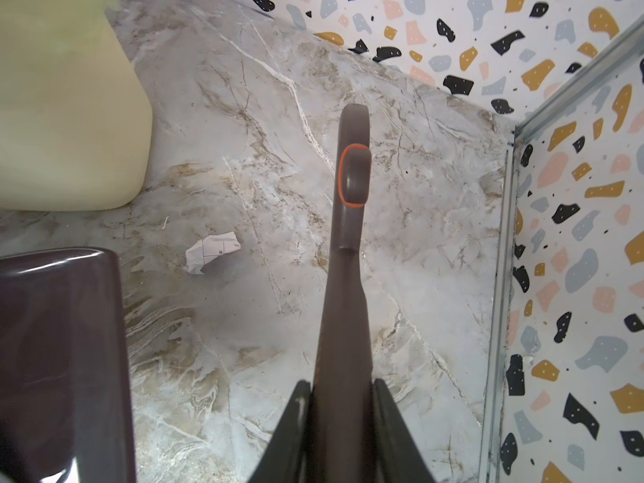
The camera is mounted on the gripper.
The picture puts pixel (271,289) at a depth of 36.9 cm.
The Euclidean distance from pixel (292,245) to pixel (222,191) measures 12.3 cm.
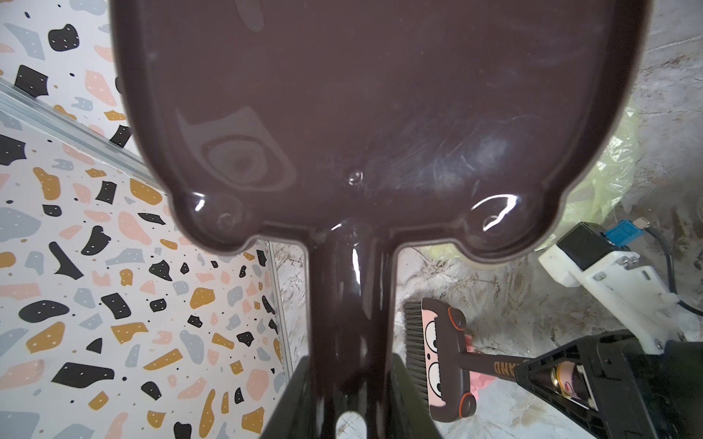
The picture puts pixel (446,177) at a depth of 7.9 cm.
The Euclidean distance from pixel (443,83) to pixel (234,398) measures 57.4 cm.
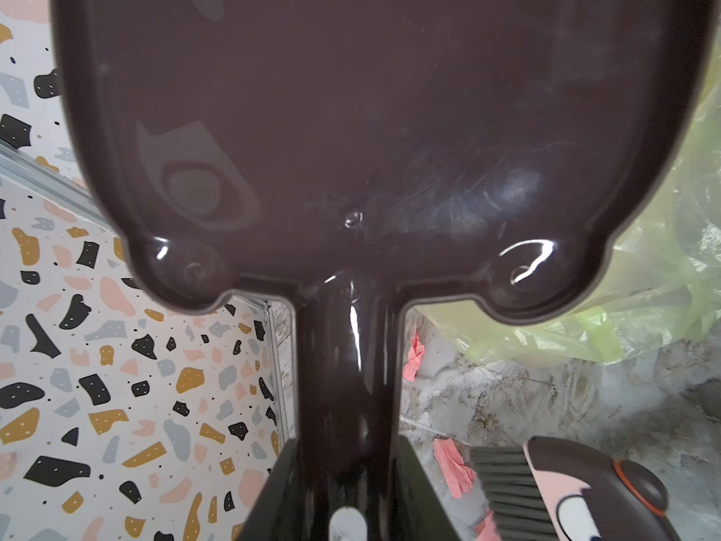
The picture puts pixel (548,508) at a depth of 22.1 cm.
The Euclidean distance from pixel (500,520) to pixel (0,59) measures 75.5 cm.
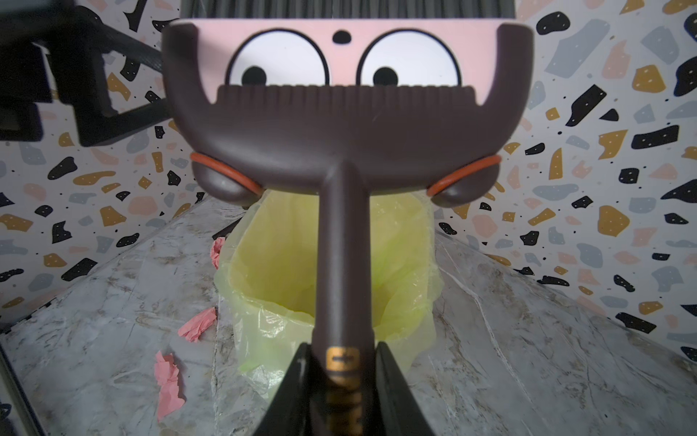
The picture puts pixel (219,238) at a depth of 55.6 cm.
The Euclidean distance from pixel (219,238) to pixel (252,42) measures 53.8 cm.
